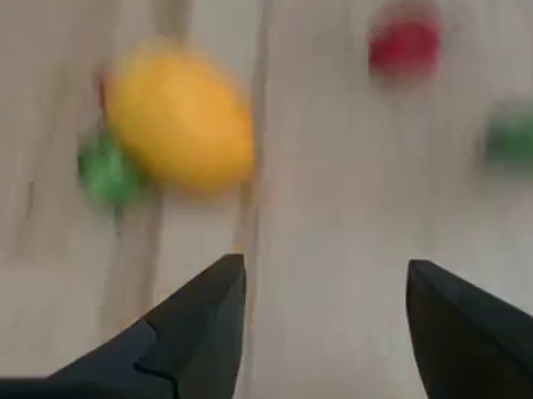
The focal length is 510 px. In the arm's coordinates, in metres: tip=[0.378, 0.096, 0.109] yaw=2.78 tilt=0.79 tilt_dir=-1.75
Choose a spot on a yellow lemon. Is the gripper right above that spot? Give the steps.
Yellow lemon: at (176, 104)
Where the gripper would land: (356, 345)
Error right in the image ≈ -0.066 m
Error up in the image ≈ 0.089 m
Image right, in the arm's axes = (cos(yaw), sin(yaw)) = (cos(2.78), sin(2.78)) = (-0.935, 0.354)
Image up, in the arm's axes = (-sin(yaw), cos(yaw)) = (-0.354, -0.935)
Move = error right * image right + error up * image up = -0.066 * (-0.935, 0.354) + 0.089 * (-0.354, -0.935) = (0.030, -0.107) m
New position = tip + move = (0.378, 0.096) + (0.030, -0.107) = (0.408, -0.011) m
Distance to move = sqrt(0.030^2 + (-0.107)^2) = 0.111 m
Lined up (within 0.02 m)? 0.111 >= 0.02, so no
